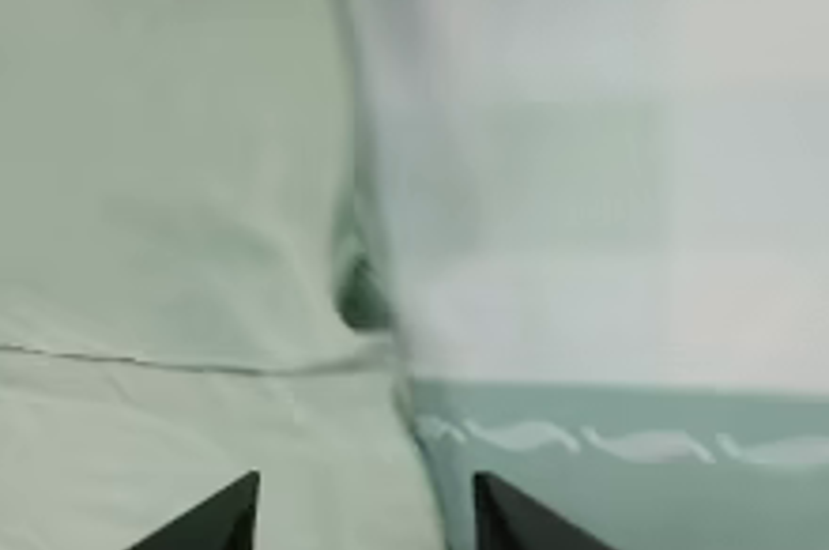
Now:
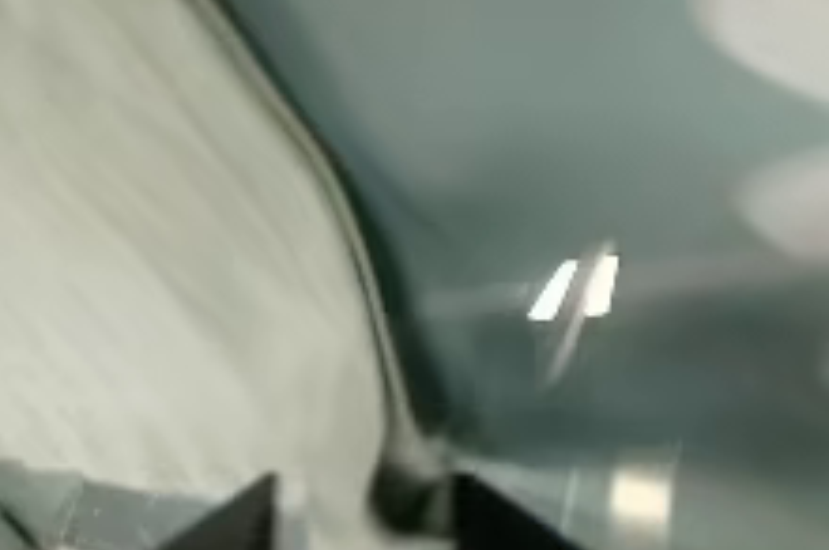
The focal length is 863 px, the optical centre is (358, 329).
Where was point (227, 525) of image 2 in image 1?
on the gripper
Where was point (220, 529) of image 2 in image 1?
on the gripper
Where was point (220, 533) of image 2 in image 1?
on the gripper
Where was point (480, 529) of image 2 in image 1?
on the gripper
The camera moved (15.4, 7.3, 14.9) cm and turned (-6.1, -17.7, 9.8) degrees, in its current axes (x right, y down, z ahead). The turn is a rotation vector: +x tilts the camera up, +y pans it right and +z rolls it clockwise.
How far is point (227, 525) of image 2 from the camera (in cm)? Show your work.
In image 1: it moves with the camera, so can't triangulate
Estimated depth ≈ 16.0 cm
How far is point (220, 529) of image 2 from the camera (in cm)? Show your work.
In image 1: it moves with the camera, so can't triangulate
Estimated depth ≈ 15.8 cm
